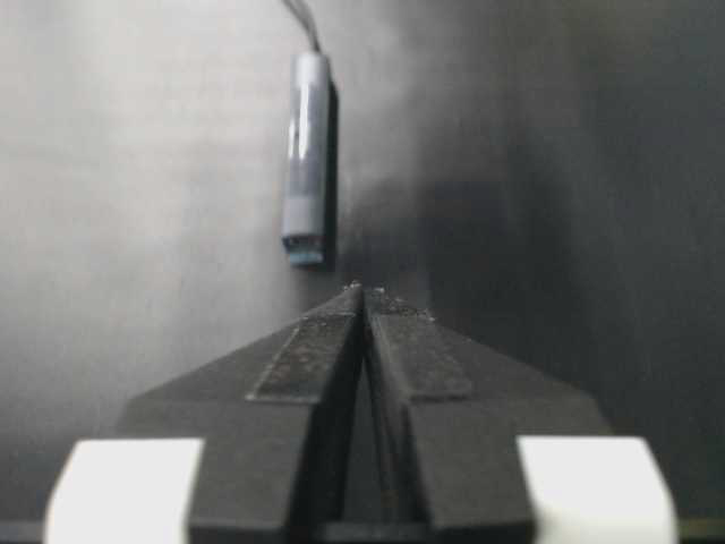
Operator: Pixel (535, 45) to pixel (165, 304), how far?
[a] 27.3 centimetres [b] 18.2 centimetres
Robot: [a] 27.3 centimetres
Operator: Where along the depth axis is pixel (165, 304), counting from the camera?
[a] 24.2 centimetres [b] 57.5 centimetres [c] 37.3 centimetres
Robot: [c] 37.3 centimetres
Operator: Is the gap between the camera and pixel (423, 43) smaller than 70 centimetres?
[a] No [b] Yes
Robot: [b] Yes
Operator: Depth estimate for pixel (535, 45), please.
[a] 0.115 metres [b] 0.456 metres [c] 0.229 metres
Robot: [b] 0.456 metres
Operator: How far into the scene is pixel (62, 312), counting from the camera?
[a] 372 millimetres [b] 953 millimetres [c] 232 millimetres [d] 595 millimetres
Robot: [a] 372 millimetres
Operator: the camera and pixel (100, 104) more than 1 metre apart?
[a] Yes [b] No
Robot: [b] No
